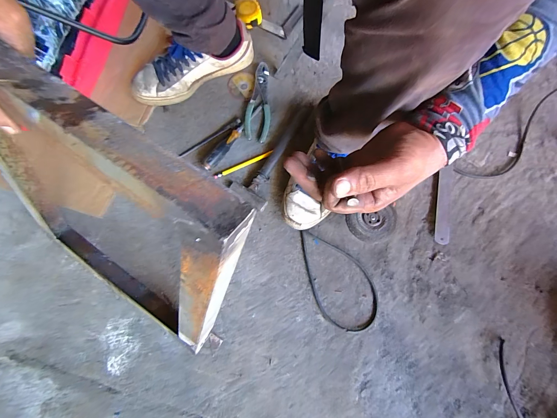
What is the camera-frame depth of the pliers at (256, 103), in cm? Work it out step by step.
Edge pixels: (265, 62), (249, 139)
Physical size parallel to the image plane ≈ 17.7 cm
Apparent size = sqrt((265 - 249)^2 + (139 - 62)^2) = 79 px
Focal length ≈ 270 px
Depth = focal length * physical size / apparent size = 270 * 17.7 / 79 = 60.5 cm
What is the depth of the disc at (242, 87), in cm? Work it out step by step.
Edge pixels: (244, 71), (244, 99)
Physical size parallel to the image plane ≈ 6.5 cm
Apparent size = 99 - 71 = 28 px
Depth = focal length * physical size / apparent size = 270 * 6.5 / 28 = 62.7 cm
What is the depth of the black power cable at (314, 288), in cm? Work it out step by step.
Edge pixels: (313, 233), (346, 331)
Physical size parallel to the image plane ≈ 19.8 cm
Apparent size = sqrt((346 - 313)^2 + (331 - 233)^2) = 103 px
Depth = focal length * physical size / apparent size = 270 * 19.8 / 103 = 51.9 cm
